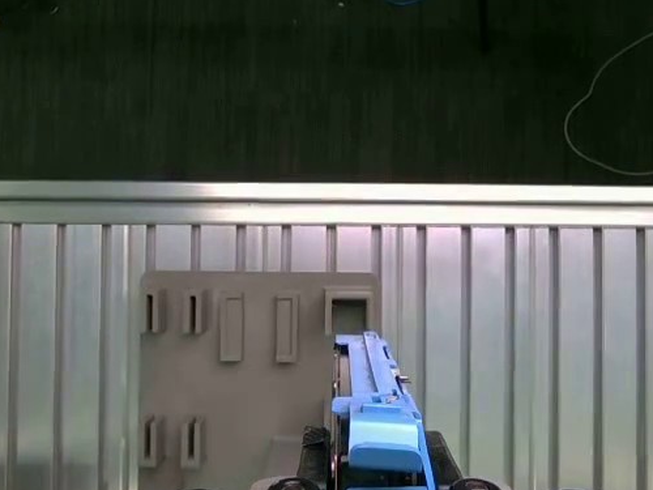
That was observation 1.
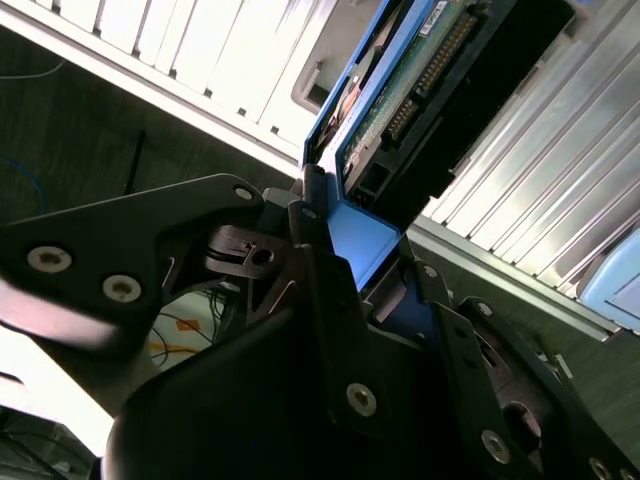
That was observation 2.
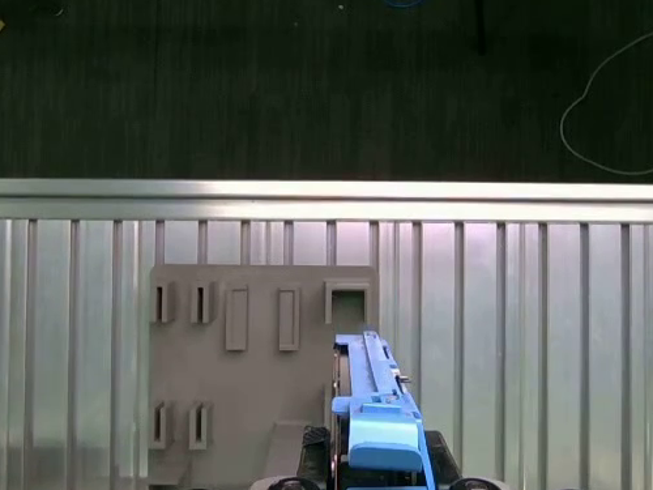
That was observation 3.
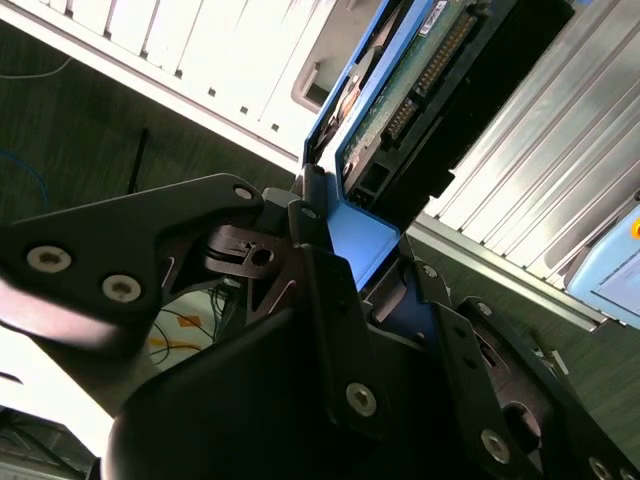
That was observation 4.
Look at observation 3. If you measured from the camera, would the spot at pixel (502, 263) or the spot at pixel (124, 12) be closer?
The spot at pixel (502, 263), by the look of it.
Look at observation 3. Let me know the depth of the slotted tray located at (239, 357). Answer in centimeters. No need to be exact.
Depth: 47cm.
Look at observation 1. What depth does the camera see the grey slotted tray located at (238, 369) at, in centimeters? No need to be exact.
About 45cm.
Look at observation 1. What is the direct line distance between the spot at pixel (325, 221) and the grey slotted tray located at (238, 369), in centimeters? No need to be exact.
approx 15cm
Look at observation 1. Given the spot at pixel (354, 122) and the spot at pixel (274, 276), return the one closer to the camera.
The spot at pixel (274, 276), I think.
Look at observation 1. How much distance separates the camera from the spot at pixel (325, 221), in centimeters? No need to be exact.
Its depth is about 46cm.
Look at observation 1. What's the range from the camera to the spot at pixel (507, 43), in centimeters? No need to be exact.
Its depth is about 128cm.
